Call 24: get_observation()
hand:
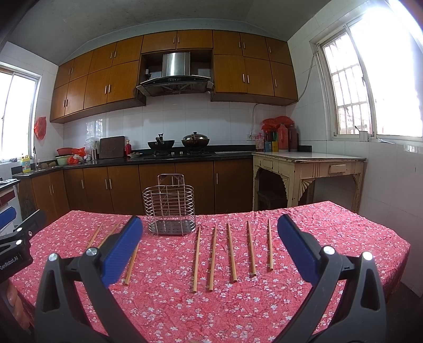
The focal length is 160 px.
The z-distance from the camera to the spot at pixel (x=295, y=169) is 82 centimetres.
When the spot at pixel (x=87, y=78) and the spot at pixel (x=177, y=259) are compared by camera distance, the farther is the spot at pixel (x=87, y=78).
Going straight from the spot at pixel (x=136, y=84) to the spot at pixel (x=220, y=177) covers 145 centimetres.
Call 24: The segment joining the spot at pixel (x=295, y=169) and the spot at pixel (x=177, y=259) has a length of 77 centimetres.
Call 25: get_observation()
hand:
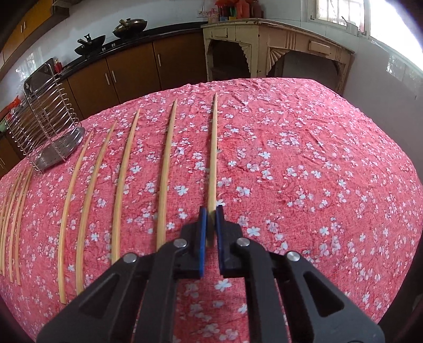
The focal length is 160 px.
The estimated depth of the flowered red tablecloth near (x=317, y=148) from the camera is 18 centimetres.
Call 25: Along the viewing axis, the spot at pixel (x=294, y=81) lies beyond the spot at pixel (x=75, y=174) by 20 centimetres.
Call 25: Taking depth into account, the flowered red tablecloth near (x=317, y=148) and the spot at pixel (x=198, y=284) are 20 centimetres apart.
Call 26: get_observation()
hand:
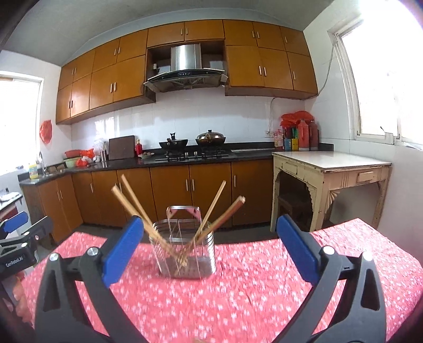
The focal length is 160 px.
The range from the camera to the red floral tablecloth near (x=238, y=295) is 28 centimetres.
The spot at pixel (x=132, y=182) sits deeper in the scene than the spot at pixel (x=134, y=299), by 122 centimetres.
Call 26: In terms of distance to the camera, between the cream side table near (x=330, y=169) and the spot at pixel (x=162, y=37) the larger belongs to the spot at pixel (x=162, y=37).
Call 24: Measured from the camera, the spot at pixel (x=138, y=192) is 155 centimetres away.
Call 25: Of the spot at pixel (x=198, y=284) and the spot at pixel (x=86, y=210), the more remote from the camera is the spot at pixel (x=86, y=210).
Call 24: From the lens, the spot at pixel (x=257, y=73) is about 167 centimetres away.
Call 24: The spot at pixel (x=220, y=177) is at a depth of 161 centimetres.
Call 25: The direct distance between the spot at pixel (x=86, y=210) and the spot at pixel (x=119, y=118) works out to 19 centimetres.
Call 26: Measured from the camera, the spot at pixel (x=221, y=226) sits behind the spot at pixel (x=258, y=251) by 118 centimetres.
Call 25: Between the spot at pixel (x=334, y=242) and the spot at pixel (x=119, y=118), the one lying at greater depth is the spot at pixel (x=119, y=118).
